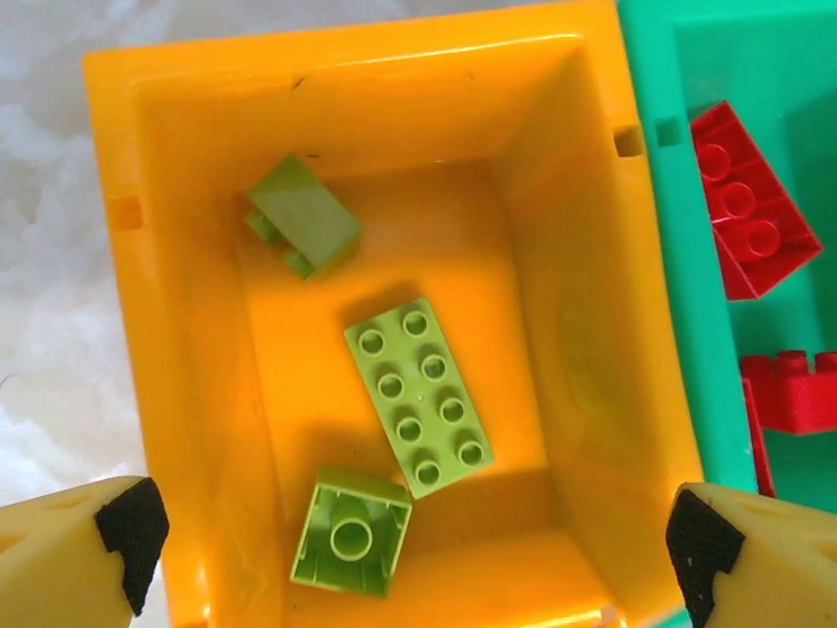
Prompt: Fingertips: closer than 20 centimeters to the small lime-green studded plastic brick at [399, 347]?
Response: Yes.

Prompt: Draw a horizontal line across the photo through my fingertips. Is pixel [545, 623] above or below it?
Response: Below.

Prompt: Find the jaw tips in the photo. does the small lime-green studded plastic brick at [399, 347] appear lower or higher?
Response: Higher.

